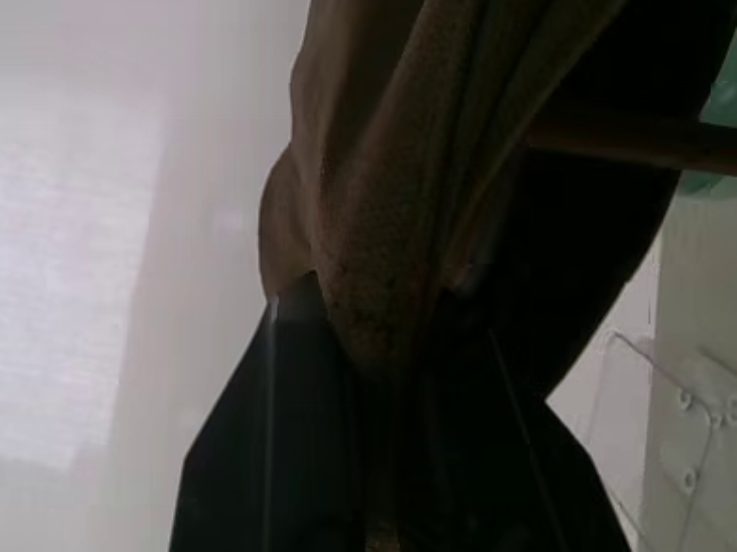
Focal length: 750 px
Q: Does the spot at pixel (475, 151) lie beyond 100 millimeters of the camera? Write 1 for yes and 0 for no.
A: 0
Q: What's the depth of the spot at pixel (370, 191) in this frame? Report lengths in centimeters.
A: Roughly 7.2 centimeters.
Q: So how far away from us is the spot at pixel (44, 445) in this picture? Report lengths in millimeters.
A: It's about 623 millimeters away.
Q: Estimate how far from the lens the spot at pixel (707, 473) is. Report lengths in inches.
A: About 19.5 inches.
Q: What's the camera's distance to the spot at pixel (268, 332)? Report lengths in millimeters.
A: The depth is 73 millimeters.
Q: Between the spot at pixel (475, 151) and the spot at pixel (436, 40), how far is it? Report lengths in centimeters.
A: Best guess: 1.1 centimeters.
